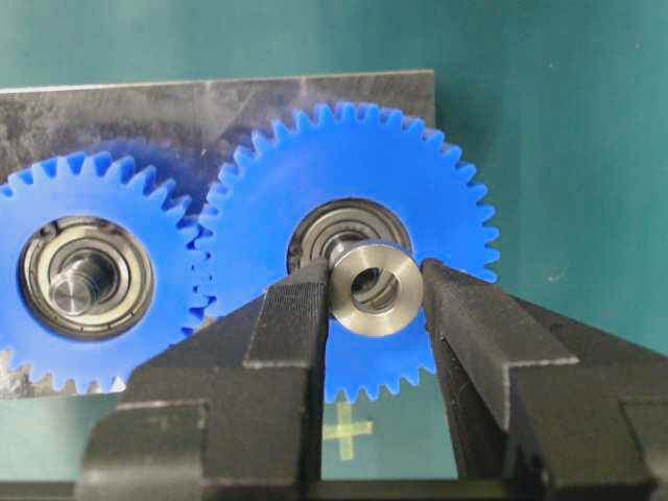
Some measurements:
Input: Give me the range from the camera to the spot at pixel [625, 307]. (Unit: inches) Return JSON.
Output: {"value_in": 10.4}
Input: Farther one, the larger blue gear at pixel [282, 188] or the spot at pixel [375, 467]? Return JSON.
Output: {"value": "spot at pixel [375, 467]"}
